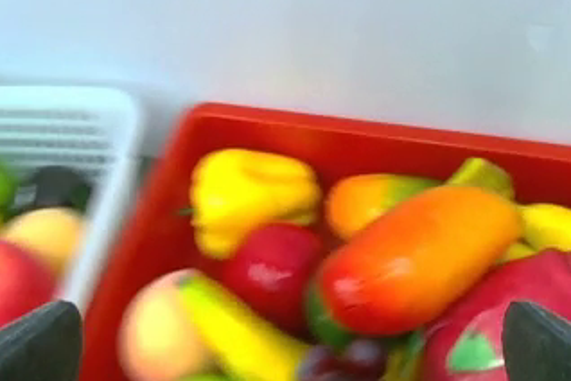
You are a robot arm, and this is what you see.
Horizontal centring requires the fruit near (426, 261) to move toward the left.
The red tray near (345, 130) is the target; the vertical direction the fruit near (426, 261) needs to travel in the image is up.
